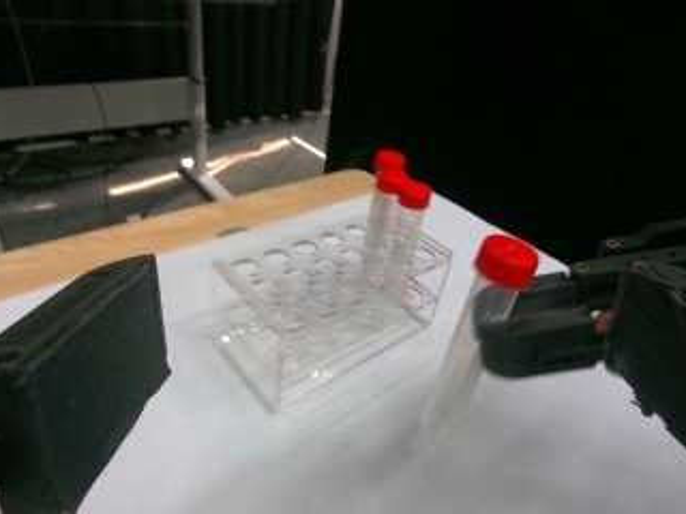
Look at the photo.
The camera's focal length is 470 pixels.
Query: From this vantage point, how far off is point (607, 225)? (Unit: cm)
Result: It's about 94.6 cm away.
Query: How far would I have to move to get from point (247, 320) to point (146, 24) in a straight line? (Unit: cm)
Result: About 181.6 cm apart.
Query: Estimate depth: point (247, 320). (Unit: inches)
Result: About 14.2 in from the camera.
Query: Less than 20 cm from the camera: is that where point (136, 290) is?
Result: Yes
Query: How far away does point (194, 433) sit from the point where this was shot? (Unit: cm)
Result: Point (194, 433) sits about 27.7 cm away.
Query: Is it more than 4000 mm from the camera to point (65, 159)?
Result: No
